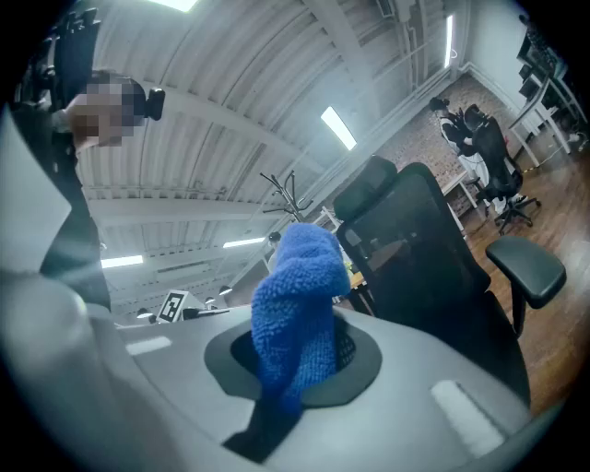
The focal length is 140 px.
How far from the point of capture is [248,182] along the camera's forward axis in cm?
242.3

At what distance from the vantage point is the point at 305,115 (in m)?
1.77

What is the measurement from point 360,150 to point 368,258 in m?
2.94

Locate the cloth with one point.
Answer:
(300, 309)

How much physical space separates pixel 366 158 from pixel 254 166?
2367 mm

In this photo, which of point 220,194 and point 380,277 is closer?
point 380,277

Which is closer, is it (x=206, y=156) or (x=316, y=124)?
(x=206, y=156)

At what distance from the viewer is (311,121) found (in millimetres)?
1899

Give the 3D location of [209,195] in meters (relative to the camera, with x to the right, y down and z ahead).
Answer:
(-1.534, -0.679, 2.189)

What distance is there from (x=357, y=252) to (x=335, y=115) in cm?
175.3

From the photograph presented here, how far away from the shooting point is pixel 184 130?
1.13m

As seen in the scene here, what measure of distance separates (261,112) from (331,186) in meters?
2.25

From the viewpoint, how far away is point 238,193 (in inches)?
99.33

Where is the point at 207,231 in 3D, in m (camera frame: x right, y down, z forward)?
(-2.078, -0.056, 2.951)

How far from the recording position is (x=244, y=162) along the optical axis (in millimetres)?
2029

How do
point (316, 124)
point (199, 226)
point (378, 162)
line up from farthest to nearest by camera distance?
point (199, 226)
point (316, 124)
point (378, 162)

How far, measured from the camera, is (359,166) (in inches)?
110.88

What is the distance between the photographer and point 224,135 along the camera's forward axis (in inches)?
58.22
